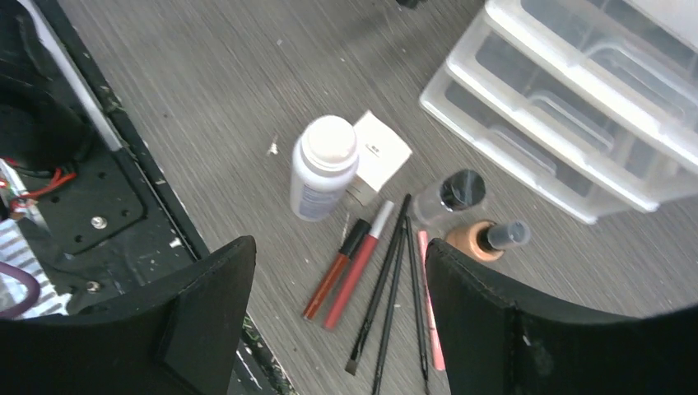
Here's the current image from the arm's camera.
> Which side of the tan dark-capped bottle located at (486, 239), left or right as the camera sees it, would you poke so that it slides farther from the upright white bottle located at (323, 168)?
Left
> If the gripper's shell got scuffed by the tan dark-capped bottle located at (486, 239), which side, right or left in the camera's view, would the scuff least likely be on?
Left
